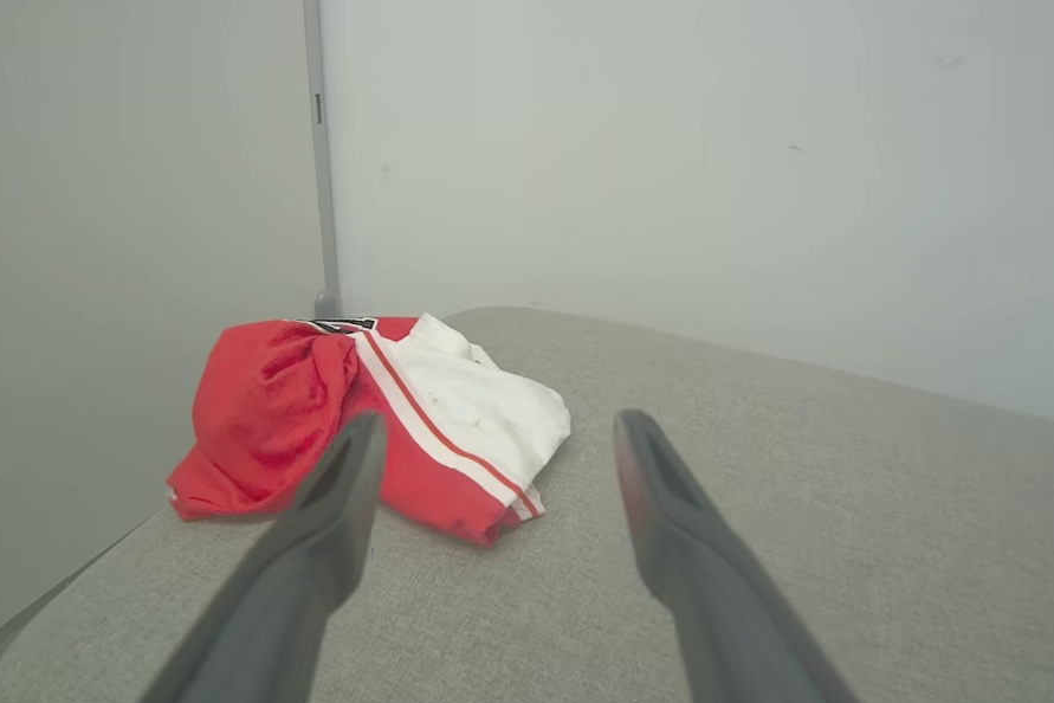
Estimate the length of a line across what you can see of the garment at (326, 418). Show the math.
True span ≈ 21.3 cm
Opposite edges: (194, 407), (564, 439)
Apparent span = sqrt((564 - 194)^2 + (439 - 407)^2) = 371 px
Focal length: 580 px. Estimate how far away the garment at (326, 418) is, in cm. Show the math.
Distance from the camera = focal length * true span / apparent span = 580 * 21.3 / 371 = 33.3 cm
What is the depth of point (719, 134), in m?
0.614
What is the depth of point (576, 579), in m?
0.272
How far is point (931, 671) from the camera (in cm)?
23.3
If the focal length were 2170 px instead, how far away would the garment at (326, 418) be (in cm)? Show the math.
Distance from the camera = focal length * true span / apparent span = 2170 * 21.3 / 371 = 124.6 cm
